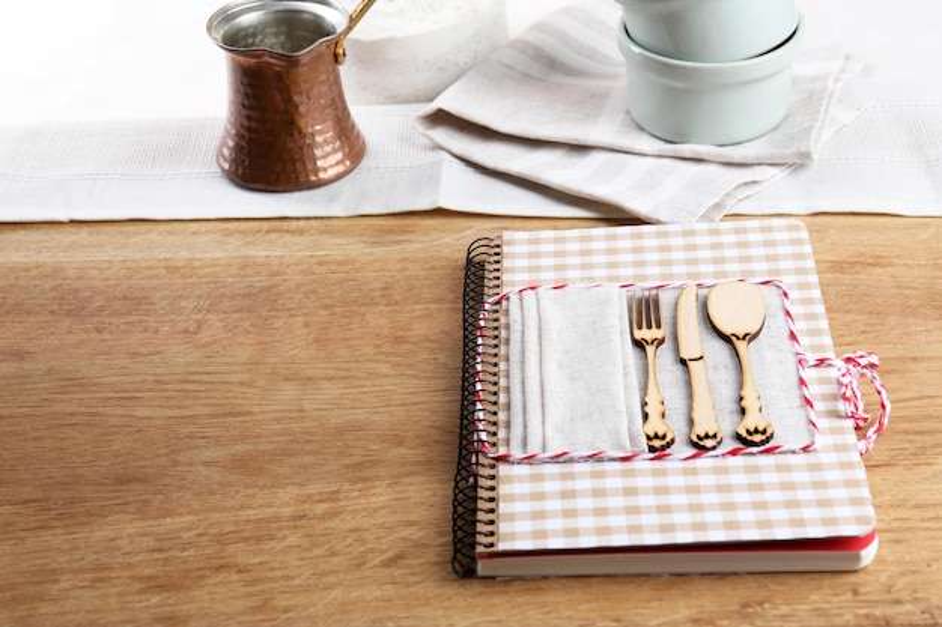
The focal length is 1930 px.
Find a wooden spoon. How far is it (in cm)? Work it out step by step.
Pixel: (741, 333)
Endpoints: (732, 283), (757, 445)
Apparent span = √((757 - 732)² + (445 - 283)²) = 164 px
True span ≈ 7.4 cm
Depth = focal length × true span / apparent span = 1930 × 7.4 / 164 = 87.1 cm
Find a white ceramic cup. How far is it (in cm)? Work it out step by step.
Pixel: (709, 93)
Endpoints: (628, 95), (790, 92)
Apparent span = √((790 - 628)² + (95 - 92)²) = 162 px
True span ≈ 8.4 cm
Depth = focal length × true span / apparent span = 1930 × 8.4 / 162 = 100.1 cm
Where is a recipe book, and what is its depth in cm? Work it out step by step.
Pixel: (682, 478)
Endpoints: (465, 397), (862, 451)
Apparent span = √((862 - 465)² + (451 - 397)²) = 401 px
True span ≈ 16.8 cm
Depth = focal length × true span / apparent span = 1930 × 16.8 / 401 = 80.9 cm
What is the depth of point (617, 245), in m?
0.928
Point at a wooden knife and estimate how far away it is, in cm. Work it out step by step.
Pixel: (695, 372)
Endpoints: (683, 289), (708, 450)
Apparent span = √((708 - 683)² + (450 - 289)²) = 163 px
True span ≈ 7.1 cm
Depth = focal length × true span / apparent span = 1930 × 7.1 / 163 = 84.1 cm
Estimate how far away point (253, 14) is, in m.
1.000
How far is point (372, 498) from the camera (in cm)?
83.1
